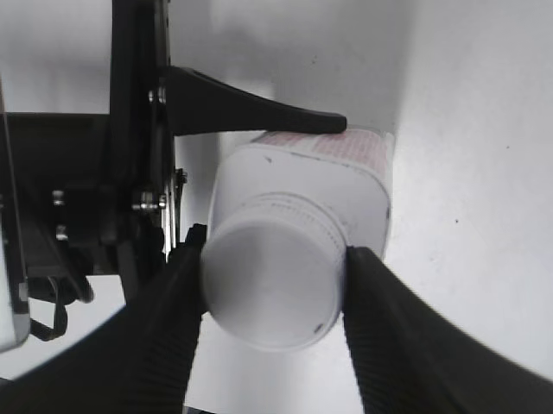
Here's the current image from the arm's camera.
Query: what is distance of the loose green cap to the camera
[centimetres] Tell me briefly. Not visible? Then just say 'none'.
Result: none
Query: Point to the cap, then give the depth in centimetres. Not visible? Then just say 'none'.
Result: 270,279, 10.6 centimeters
